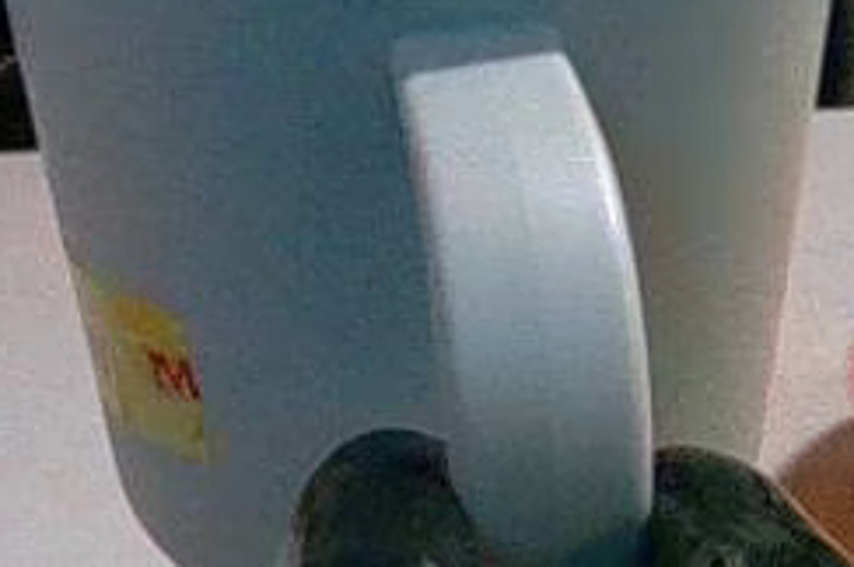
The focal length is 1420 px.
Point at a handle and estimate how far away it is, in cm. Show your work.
Pixel: (533, 271)
Opposite edges: (441, 381), (646, 351)
Size in the image = sqrt((646 - 441)^2 + (381 - 351)^2) = 207 px
True size ≈ 1.3 cm
Distance = focal length * true size / size in the image = 1420 * 1.3 / 207 = 8.9 cm
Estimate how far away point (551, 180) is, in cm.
8.8
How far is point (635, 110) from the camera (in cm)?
11.0
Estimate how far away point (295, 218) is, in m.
0.113
